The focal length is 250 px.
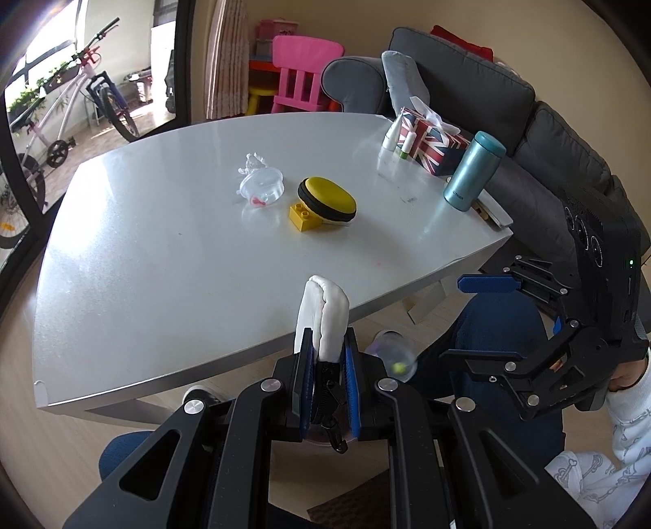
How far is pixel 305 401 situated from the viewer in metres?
0.077

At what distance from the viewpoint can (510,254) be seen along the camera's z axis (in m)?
0.854

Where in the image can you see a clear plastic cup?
[262, 187]

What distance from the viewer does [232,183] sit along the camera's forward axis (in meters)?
0.344

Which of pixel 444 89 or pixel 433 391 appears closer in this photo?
pixel 433 391

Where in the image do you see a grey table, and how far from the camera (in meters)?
[162, 227], 0.274 meters

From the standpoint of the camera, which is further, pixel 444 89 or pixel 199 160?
pixel 444 89

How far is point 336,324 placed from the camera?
0.104 meters

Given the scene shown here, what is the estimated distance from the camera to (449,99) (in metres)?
0.872

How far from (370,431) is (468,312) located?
0.306 m

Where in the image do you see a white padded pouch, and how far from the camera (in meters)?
(323, 321), 0.104 meters

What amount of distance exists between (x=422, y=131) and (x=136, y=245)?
1.888ft

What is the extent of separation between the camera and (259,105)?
4.044 feet

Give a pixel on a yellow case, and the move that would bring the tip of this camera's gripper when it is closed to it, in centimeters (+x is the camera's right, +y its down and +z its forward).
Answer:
[327,200], offset (-0.1, -12.1, 14.5)

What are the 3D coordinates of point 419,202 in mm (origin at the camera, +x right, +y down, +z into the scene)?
(162, -133, 414)

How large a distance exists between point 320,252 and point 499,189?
0.758m

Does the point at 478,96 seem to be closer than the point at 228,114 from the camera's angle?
Yes

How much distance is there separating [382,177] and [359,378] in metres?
0.423

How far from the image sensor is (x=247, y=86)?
1.053m

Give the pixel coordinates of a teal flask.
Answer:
[474,171]

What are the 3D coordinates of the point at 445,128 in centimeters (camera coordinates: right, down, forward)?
(25.6, -32.4, 43.7)

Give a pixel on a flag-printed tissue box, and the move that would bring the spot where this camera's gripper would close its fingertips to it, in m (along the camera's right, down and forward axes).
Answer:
(431, 142), offset (0.222, -0.325, 0.326)

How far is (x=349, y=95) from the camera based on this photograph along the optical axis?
68.6 cm
